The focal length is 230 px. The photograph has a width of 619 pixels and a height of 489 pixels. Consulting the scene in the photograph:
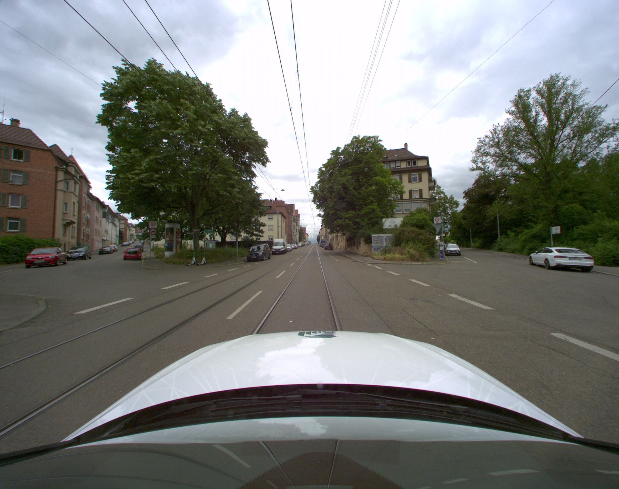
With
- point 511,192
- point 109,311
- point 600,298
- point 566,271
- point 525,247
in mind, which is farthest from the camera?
point 525,247

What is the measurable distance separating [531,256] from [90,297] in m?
25.3

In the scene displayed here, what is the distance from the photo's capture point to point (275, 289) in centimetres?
810

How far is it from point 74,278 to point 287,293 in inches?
487

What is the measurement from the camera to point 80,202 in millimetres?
41409

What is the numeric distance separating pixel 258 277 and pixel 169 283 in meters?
3.67

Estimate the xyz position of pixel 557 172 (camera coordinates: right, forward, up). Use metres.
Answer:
(24.65, 23.45, 7.09)

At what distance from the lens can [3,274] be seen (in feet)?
46.0

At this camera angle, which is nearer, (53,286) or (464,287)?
(464,287)

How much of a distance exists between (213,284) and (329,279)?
15.9 feet

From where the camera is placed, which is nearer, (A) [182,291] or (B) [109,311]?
(B) [109,311]

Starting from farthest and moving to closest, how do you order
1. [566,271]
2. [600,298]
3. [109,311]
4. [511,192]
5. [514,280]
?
[511,192]
[566,271]
[514,280]
[600,298]
[109,311]

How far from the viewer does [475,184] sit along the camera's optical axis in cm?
5025

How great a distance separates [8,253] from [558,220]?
52091mm

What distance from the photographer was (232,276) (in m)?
11.7

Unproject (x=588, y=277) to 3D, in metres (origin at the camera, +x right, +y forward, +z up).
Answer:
(12.88, 10.84, -1.59)

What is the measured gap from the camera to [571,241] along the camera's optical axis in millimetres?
22456

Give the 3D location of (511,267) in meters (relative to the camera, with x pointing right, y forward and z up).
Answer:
(13.07, 15.29, -1.57)

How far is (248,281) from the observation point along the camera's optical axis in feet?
32.3

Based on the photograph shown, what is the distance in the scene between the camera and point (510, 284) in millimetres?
8805

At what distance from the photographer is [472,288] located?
808 cm

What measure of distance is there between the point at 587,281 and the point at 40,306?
19034 mm

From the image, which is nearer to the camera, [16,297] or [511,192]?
[16,297]
